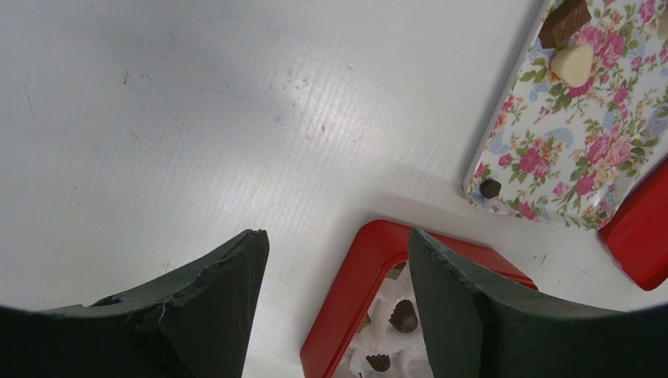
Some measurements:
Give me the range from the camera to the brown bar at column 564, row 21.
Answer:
26.4 centimetres
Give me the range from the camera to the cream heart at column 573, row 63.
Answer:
28.0 centimetres
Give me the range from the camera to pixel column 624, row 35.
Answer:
29.9 centimetres
